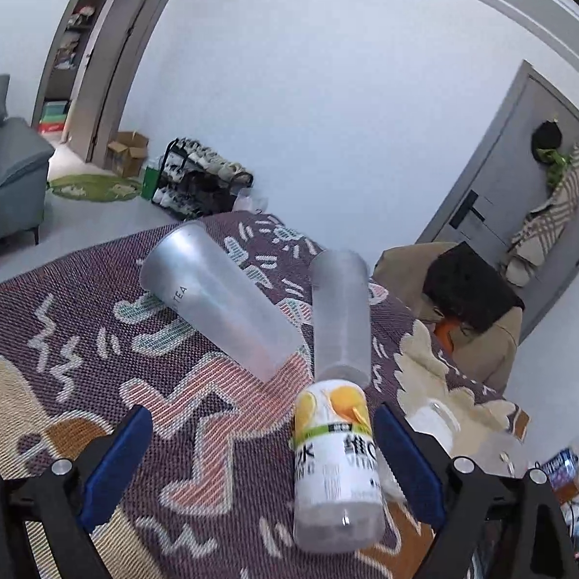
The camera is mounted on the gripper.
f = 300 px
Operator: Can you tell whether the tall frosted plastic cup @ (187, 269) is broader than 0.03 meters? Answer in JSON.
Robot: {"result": true}
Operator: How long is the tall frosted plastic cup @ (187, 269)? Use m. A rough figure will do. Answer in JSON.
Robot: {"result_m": 0.15}
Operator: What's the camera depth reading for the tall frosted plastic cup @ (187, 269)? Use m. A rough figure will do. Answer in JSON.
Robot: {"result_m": 0.25}
